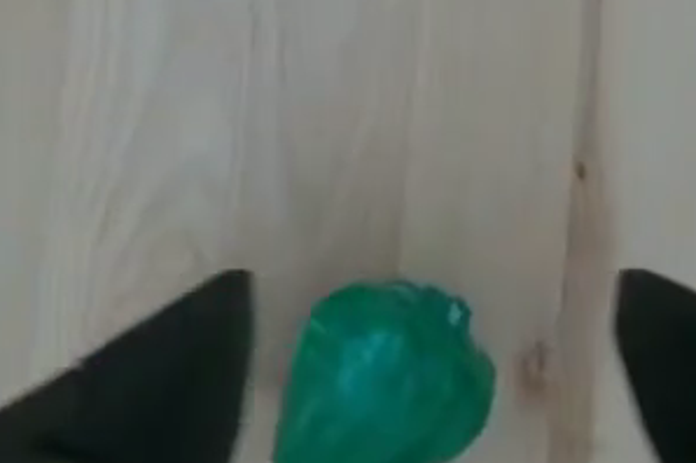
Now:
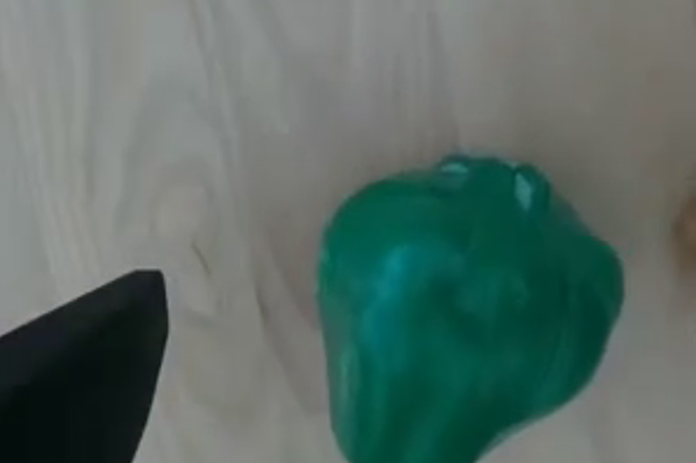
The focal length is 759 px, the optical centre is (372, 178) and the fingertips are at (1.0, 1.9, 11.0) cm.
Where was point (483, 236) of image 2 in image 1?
[430, 336]
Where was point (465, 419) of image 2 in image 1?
[389, 460]
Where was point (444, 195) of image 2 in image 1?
[406, 304]
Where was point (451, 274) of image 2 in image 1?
[410, 356]
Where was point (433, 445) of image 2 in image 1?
out of view
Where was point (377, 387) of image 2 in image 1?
[334, 428]
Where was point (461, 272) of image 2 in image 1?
[415, 356]
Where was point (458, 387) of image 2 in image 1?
[395, 435]
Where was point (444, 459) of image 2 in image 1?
out of view
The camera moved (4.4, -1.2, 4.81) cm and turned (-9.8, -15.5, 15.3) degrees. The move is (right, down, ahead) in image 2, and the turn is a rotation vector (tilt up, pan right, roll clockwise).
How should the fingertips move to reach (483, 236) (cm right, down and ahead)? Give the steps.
In image 1: (430, 336)
Lens distortion: small
Corrected for the turn = (430, 336) rotated by (9.8, 15.5, -15.3) degrees = (666, 161)
Parallax in x = 666 - 483 = 183 px
Pixels from centre = 666 - 372 = 294 px
Depth = (focal length * move right - pixels from centre * move ahead) / parallax = (759 * 4.4 - 294 * 4.81) / 183 = (3339.6 - 1414.14) / 183 = 1925.46 / 183 = 10.5 cm
Right of the camera = (x - centre x) * depth / focal length = (483 - 372) * 10.5 / 759 = 1.5 cm
Down from the camera = (y - centre y) * depth / focal length = (236 - 178) * 10.5 / 759 = 0.8 cm
From the fingertips = (right, down, depth) - fingertips = (1.5, 0.8, 10.5) - (1.0, 1.9, 11.0) = (0.5, -1.1, -0.5) cm
Would the fingertips close on that exact spot? maybe
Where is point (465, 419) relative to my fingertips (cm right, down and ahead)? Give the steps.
In image 1: (389, 460)
Lens distortion: small
Corrected for the turn = (389, 460) rotated by (9.8, 15.5, -15.3) degrees = (652, 290)
Parallax in x = 652 - 465 = 187 px
Pixels from centre = 652 - 372 = 280 px
Depth = (focal length * move right - pixels from centre * move ahead) / parallax = (759 * 4.4 - 280 * 4.81) / 187 = (3339.6 - 1346.8) / 187 = 1992.8 / 187 = 10.7 cm
Right of the camera = (x - centre x) * depth / focal length = (465 - 372) * 10.7 / 759 = 1.3 cm
Down from the camera = (y - centre y) * depth / focal length = (419 - 178) * 10.7 / 759 = 3.4 cm
From the fingertips = (right, down, depth) - fingertips = (1.3, 3.4, 10.7) - (1.0, 1.9, 11.0) = (0.3, 1.5, -0.3) cm
Would the fingertips close on that exact spot? maybe
